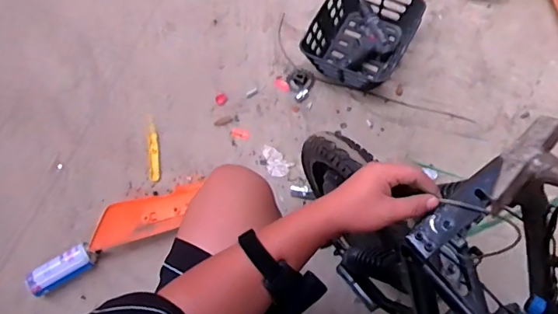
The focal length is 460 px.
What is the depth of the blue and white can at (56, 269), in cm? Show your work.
Opposite edges: (29, 289), (94, 252)
Physical span ≈ 17.8 cm
Apparent span = sqrt((94 - 29)^2 + (289 - 252)^2) = 75 px
Distance from the camera = focal length * physical span / apparent span = 460 * 17.8 / 75 = 109.2 cm
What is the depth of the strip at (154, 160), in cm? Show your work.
Opposite edges: (152, 131), (155, 182)
Physical span ≈ 13.7 cm
Apparent span = sqrt((155 - 152)^2 + (182 - 131)^2) = 51 px
Distance from the camera = focal length * physical span / apparent span = 460 * 13.7 / 51 = 123.6 cm
